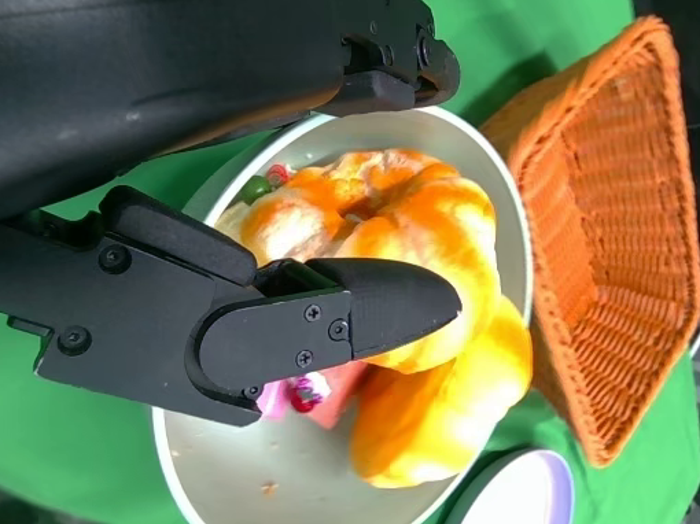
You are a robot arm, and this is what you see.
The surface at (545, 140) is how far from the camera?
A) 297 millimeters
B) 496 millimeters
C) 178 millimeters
A)
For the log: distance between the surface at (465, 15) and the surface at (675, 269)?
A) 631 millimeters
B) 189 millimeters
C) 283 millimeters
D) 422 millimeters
C)
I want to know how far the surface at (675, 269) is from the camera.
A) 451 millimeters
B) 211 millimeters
A)
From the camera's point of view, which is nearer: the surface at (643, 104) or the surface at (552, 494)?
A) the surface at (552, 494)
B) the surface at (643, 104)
B)
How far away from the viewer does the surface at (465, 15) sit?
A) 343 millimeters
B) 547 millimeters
A)
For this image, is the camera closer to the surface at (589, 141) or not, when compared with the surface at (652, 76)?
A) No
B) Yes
A)
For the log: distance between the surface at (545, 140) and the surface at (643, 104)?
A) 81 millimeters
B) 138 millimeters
B)
